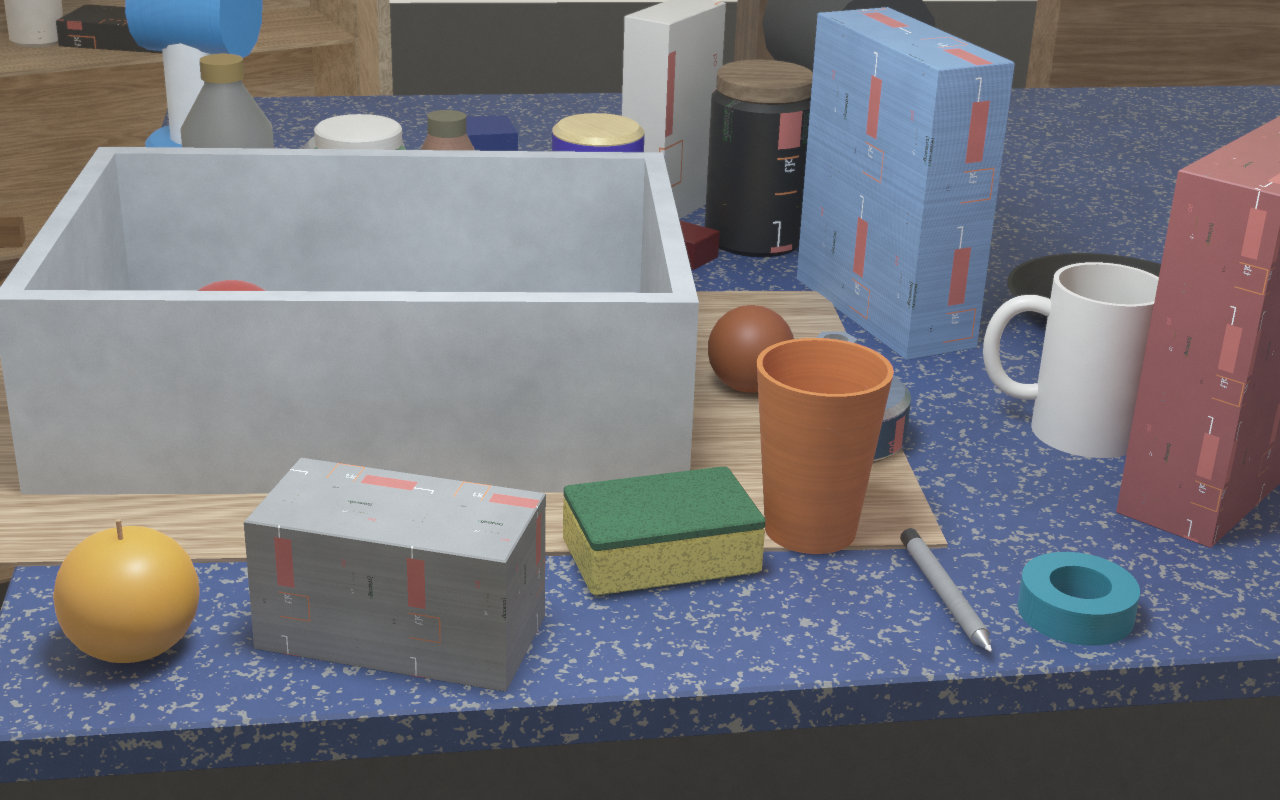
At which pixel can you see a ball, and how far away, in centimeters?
(744, 344), 107.2 centimeters

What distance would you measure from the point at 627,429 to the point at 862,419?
0.480ft

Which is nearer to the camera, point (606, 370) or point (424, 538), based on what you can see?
point (424, 538)

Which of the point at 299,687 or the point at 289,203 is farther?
the point at 289,203

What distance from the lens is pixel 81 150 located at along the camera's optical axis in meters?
2.33

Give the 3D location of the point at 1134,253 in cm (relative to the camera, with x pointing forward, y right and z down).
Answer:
(136.2, 39.8, -11.8)

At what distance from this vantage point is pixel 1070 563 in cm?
89.8

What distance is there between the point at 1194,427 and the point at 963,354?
0.853ft

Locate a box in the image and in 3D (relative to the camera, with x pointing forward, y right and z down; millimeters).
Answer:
(398, 572), at (796, -113, 81)

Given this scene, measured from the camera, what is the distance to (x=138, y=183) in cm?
113.7

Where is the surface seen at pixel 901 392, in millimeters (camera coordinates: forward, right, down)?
(1034, 160, -5)

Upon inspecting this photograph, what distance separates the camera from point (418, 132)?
1584mm

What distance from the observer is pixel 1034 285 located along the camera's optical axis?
4.133 ft

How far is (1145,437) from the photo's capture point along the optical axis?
37.67 inches

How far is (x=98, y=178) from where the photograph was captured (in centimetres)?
108.2

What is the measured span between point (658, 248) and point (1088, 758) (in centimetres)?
127.4

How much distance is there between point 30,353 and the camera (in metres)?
0.92

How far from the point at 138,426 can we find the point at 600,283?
36.5 centimetres

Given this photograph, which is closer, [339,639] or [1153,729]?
[339,639]
